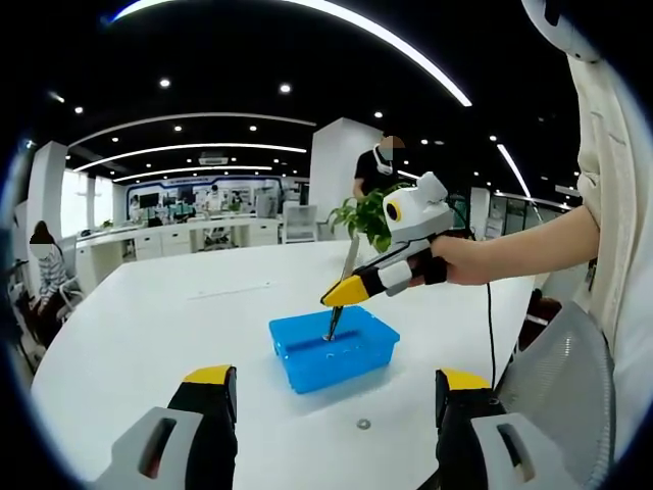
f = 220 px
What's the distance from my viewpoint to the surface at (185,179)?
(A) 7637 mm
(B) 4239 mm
(B) 4239 mm
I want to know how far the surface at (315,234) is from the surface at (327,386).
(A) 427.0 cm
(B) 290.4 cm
(B) 290.4 cm
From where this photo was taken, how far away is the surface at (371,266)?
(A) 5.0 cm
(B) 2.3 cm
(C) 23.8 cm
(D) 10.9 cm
(C) 23.8 cm
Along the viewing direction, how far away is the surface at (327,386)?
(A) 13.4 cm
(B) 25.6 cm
(B) 25.6 cm
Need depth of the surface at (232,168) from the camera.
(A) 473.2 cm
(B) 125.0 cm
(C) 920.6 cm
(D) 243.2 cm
(A) 473.2 cm
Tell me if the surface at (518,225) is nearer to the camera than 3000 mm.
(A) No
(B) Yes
(A) No
